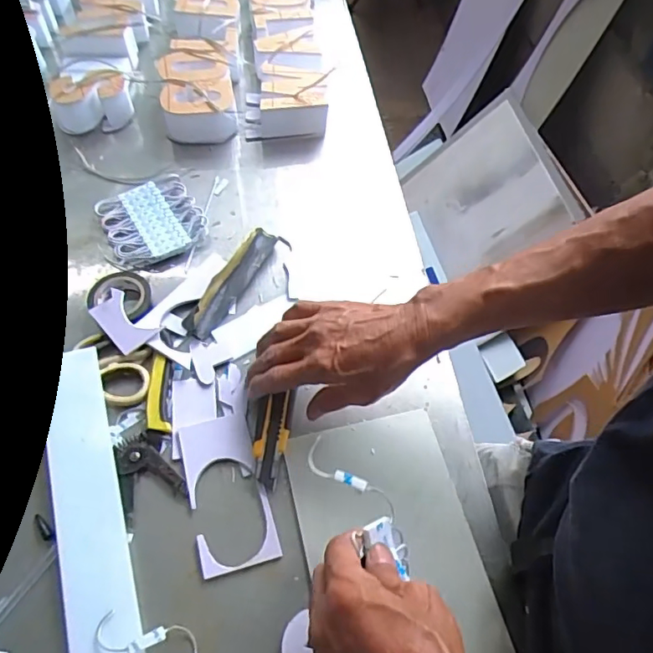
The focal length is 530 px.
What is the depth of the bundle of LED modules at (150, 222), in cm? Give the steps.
Endpoints: (110, 248), (202, 210)
Actual size ≈ 11.0 cm
Size in pixels = √((202 − 110)² + (248 − 210)²) = 100 px
Depth = focal length × actual size ÷ size in pixels = 530 × 11.0 ÷ 100 = 58.3 cm
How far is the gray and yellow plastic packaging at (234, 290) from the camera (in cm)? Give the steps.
Endpoints: (268, 232), (190, 335)
Actual size ≈ 13.1 cm
Size in pixels = √((268 − 190)² + (335 − 232)²) = 129 px
Depth = focal length × actual size ÷ size in pixels = 530 × 13.1 ÷ 129 = 53.8 cm
